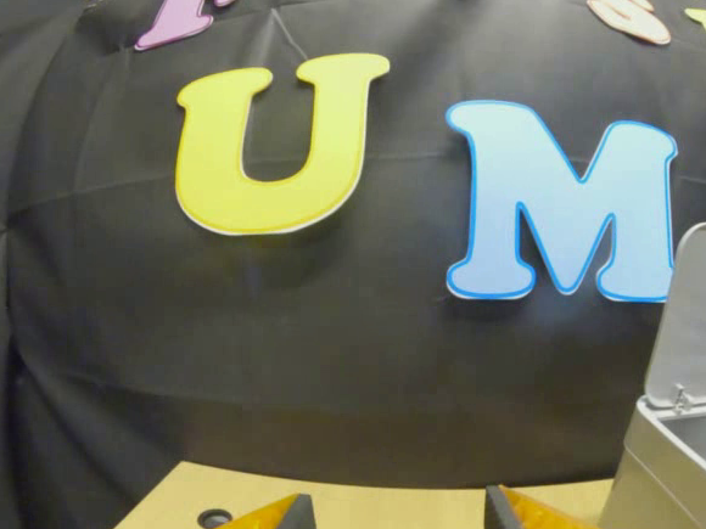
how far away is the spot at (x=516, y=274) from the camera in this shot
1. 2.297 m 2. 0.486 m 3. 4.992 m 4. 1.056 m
2
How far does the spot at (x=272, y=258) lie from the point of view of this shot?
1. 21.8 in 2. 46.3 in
1
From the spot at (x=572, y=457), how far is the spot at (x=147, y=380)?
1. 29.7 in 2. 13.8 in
1
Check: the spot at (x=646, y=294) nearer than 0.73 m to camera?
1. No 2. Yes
2
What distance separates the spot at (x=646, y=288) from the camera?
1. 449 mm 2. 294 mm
1
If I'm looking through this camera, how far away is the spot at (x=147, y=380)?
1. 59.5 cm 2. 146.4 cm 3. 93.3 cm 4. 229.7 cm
1
